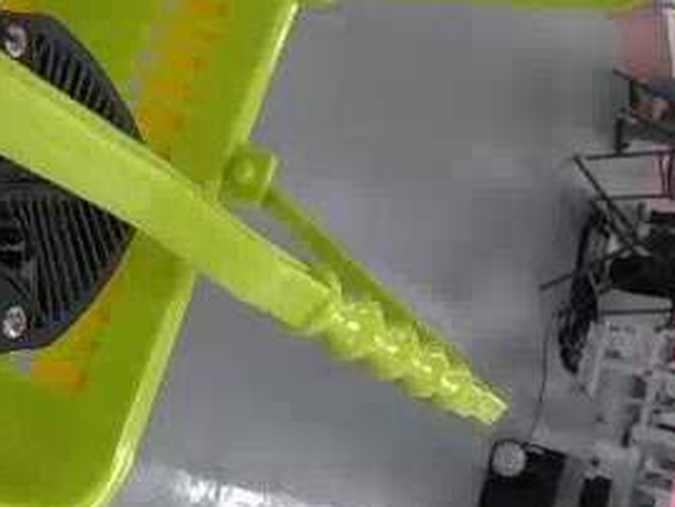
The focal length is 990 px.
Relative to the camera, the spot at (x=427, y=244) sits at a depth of 316 cm.
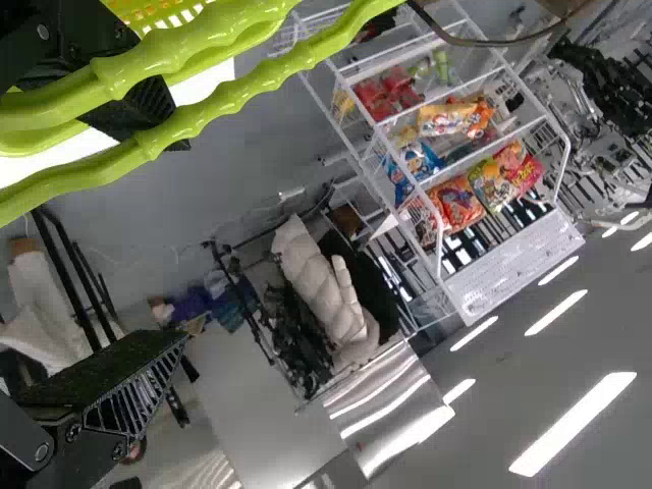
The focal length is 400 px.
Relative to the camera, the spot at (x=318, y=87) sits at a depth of 223 cm.
